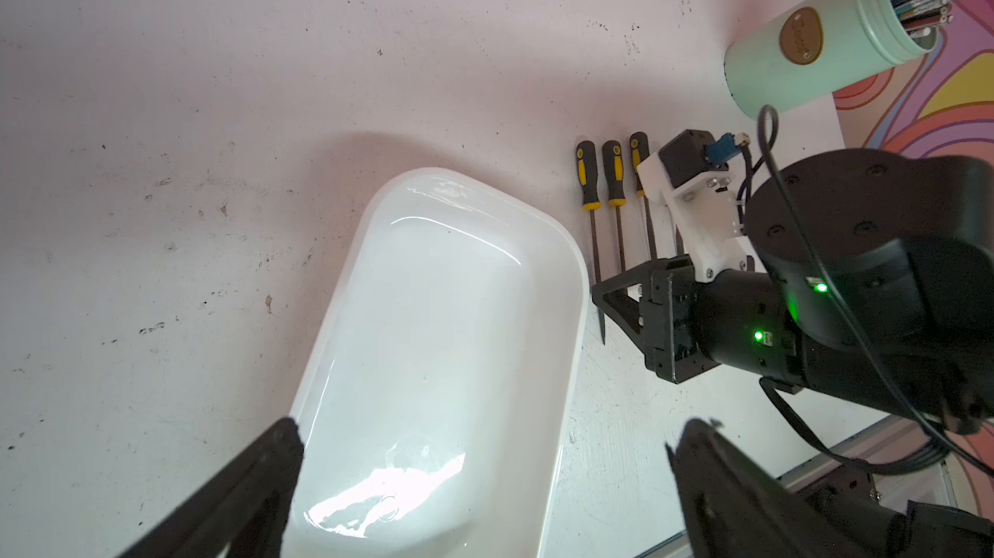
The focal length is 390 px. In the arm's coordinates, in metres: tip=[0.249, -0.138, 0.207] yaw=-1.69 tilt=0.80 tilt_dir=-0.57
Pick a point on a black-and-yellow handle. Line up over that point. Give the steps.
Black-and-yellow handle: pixel (587, 151)
Spot straight below the gripper: (370, 363)
Offset right in the image ≈ 0.187 m
Offset up in the image ≈ 0.174 m
Image right, in the arm's axes = (cos(yaw), sin(yaw)) = (cos(-1.69), sin(-1.69)) = (-0.119, -0.993)
Image up, in the arm's axes = (-sin(yaw), cos(yaw)) = (0.993, -0.119)
Move = offset right × image right + offset up × image up = 0.187 × (-0.119, -0.993) + 0.174 × (0.993, -0.119) = (0.151, -0.206) m
Target = tip + move = (0.249, -0.138) + (0.151, -0.206) = (0.400, -0.344) m
Length of the move = √(0.151² + (-0.206)²) = 0.255 m
Lined up before moving (within 0.02 m)? 0.255 ≥ 0.02, so no
